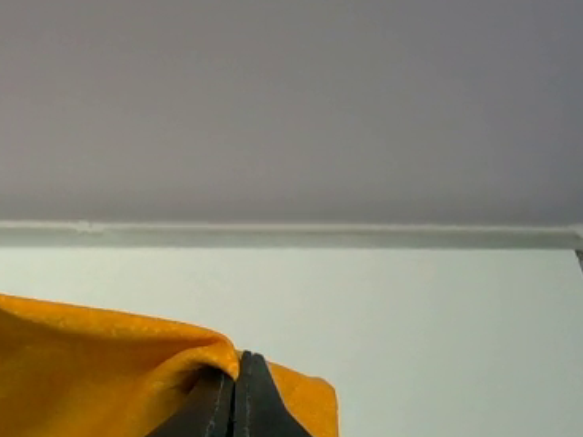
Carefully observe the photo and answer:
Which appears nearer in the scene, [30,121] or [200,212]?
[30,121]

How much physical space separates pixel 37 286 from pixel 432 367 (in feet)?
1.180

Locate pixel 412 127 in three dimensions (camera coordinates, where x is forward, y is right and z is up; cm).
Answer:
(55.6, 10.3, 7.6)

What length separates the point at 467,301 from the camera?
587 mm

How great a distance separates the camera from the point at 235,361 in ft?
0.441

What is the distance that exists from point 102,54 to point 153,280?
7.92 inches

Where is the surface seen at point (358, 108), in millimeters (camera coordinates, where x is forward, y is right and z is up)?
(537, 55, 90)

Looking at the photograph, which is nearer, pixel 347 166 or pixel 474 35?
pixel 474 35

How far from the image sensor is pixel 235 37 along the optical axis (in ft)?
1.575

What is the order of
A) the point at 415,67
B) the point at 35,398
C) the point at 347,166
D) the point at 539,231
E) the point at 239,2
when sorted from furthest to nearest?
1. the point at 539,231
2. the point at 347,166
3. the point at 415,67
4. the point at 239,2
5. the point at 35,398

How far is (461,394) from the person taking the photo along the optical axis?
52.2 cm

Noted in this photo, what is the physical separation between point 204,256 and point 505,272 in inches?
11.47

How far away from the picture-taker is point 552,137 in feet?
1.882

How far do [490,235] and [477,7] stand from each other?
0.249 m

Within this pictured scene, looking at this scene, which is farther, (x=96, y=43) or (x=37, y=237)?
(x=37, y=237)

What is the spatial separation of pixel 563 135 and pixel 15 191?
0.501m

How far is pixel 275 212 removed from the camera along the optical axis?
0.628 m

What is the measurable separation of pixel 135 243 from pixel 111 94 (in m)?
0.155

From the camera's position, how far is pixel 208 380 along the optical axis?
0.122 meters

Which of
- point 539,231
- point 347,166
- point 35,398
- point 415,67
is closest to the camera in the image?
point 35,398

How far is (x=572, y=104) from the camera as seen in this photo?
1.787 feet

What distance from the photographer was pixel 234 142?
0.556 metres

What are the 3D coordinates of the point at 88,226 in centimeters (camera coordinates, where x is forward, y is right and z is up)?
(61.4, -20.1, -0.8)
